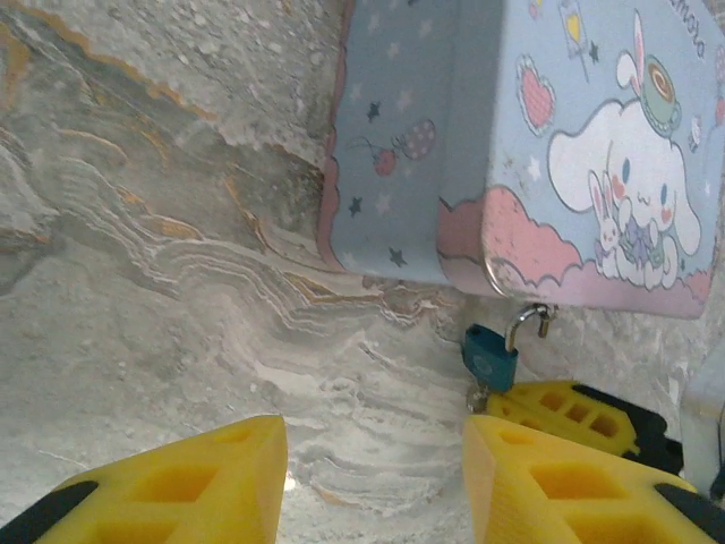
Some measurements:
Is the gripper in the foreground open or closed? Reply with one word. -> Open
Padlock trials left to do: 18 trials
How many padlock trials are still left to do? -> 18 trials
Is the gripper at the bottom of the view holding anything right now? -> No, there is nothing between its two yellow fingers.
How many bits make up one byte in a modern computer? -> Eight bits
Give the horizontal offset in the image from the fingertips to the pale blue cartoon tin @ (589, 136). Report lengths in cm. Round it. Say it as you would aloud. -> Six centimetres to the right.
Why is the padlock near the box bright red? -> The padlock isn't red; its body is teal blue.
